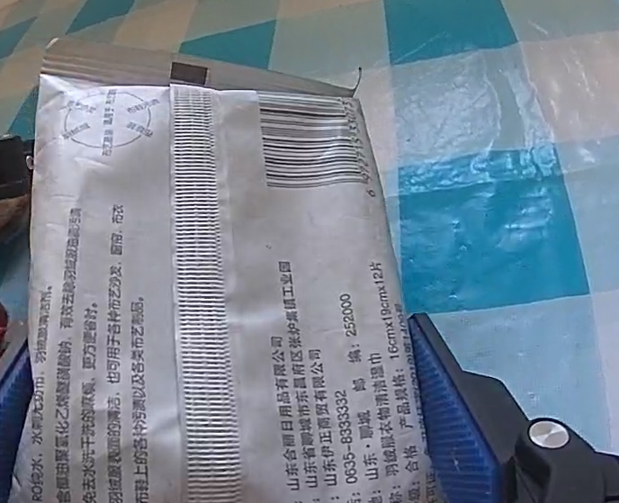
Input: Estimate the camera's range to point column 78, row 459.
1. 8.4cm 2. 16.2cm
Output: 1.
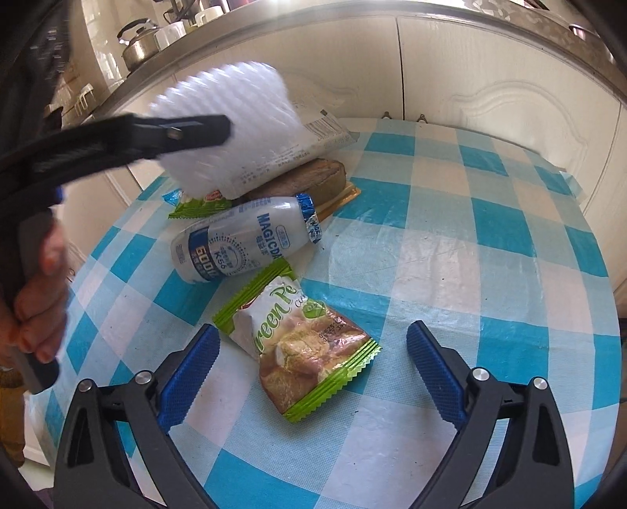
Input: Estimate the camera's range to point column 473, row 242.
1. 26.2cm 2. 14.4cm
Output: 2.
